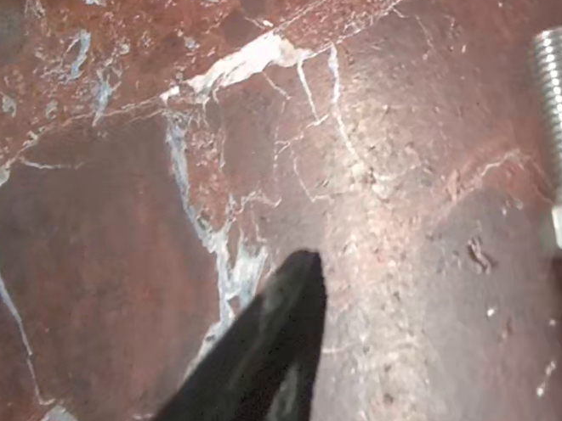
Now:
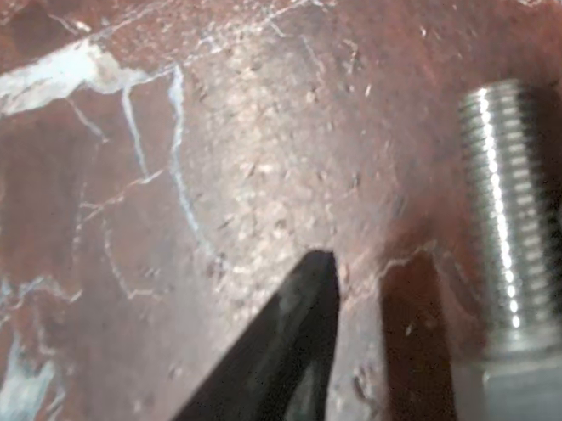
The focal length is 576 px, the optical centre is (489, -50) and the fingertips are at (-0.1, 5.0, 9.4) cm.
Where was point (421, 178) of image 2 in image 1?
[505, 106]
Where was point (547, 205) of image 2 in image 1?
out of view
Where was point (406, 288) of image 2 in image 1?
[501, 182]
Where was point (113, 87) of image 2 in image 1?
[291, 61]
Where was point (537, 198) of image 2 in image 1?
out of view
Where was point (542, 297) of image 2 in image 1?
out of view
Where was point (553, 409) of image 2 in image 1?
out of view
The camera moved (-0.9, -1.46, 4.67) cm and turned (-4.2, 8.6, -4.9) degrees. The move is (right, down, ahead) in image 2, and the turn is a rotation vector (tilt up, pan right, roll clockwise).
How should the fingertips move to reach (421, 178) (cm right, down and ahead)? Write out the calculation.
Same point in image 1: (505, 106)
Lens distortion: small
Corrected for the turn = (505, 106) rotated by (4.2, -8.6, 4.9) degrees = (407, 60)
Shift in y = 60 - 178 = -118 px
Pixels from centre = 60 - (-50) = 110 px
Depth = (focal length * move down - pixels from centre * move ahead) / shift = (576 * (-1.46) - 110 * 4.67) / (-118) = (-840.96 - 513.7) / (-118) = -1354.66 / (-118) = 11.5 cm
Right of the camera: about -1.4 cm
Down from the camera: about 4.3 cm
From the fingertips = (right, down, depth) - fingertips = (-1.4, 4.3, 11.5) - (-0.1, 5.0, 9.4) = (-1.3, -0.7, 2.1) cm
Is that point where the fingertips would close? no
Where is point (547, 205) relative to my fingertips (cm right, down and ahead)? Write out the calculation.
Same point in image 1: out of view, so can't triangulate
Estimated depth: about 10.0 cm
Right of the camera: about 1.0 cm
Down from the camera: about 4.2 cm
From the fingertips = (right, down, depth) - fingertips = (1.0, 4.2, 10.0) - (-0.1, 5.0, 9.4) = (1.1, -0.8, 0.6) cm
Is that point where the fingertips would close? maybe
